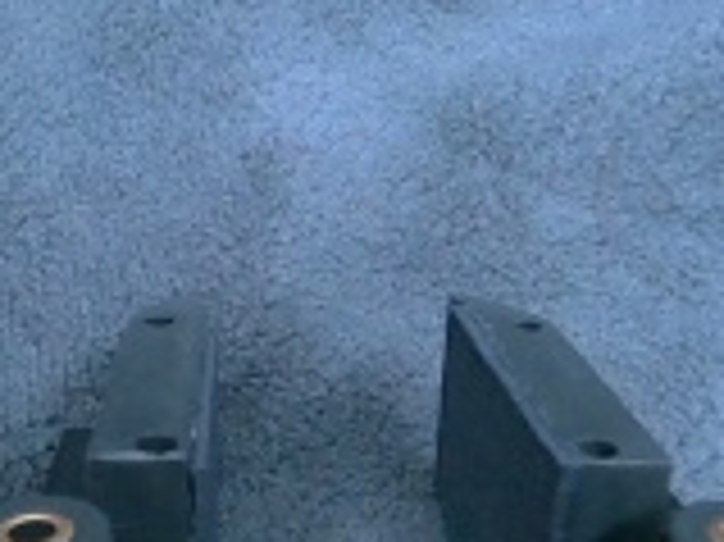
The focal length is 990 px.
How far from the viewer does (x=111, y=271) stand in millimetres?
101

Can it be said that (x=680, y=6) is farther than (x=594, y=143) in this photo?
Yes

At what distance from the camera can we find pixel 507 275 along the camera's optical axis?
11.7 centimetres

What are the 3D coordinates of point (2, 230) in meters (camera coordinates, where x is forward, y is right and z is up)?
(0.101, -0.038, 0.004)

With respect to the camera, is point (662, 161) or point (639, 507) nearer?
point (639, 507)

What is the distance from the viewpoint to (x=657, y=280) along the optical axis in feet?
0.40

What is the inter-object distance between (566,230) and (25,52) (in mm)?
69

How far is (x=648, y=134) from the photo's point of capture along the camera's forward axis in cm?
13.5

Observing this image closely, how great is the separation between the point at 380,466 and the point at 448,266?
0.03 metres

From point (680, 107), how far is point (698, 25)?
20mm

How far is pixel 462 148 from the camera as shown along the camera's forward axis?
0.13 m

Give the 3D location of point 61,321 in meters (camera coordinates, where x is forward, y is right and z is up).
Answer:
(0.097, -0.030, -0.005)

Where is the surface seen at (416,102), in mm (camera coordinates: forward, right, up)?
(129, 6, 21)

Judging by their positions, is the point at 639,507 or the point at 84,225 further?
the point at 84,225

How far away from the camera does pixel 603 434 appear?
7.7cm

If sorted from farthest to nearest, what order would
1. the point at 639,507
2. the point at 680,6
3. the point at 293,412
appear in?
1. the point at 680,6
2. the point at 293,412
3. the point at 639,507

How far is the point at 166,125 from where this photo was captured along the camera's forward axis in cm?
11.6

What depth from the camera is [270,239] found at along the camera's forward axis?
108 millimetres

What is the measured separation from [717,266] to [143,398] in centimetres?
7.7

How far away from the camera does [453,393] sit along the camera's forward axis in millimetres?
94

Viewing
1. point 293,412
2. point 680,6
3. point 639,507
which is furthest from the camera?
point 680,6

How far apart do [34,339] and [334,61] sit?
0.06 m

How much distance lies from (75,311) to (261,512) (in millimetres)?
27
